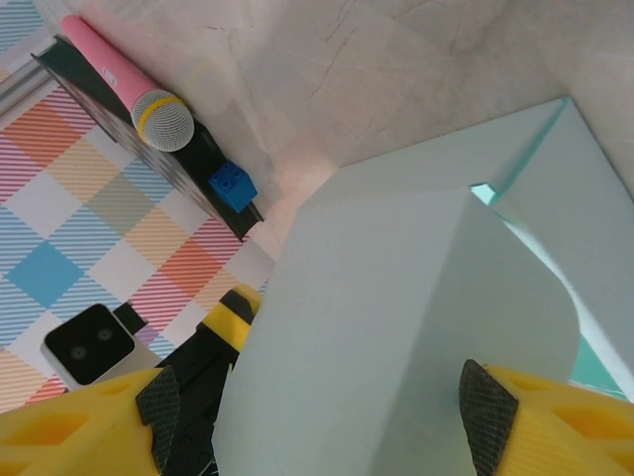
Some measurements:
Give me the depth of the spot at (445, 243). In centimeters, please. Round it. 11 centimeters
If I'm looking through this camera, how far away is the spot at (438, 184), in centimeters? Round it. 13 centimeters
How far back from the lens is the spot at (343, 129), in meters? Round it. 0.21 meters
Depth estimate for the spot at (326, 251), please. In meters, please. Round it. 0.17 meters
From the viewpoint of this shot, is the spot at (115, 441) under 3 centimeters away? No
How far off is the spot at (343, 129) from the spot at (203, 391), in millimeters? 184 millimeters
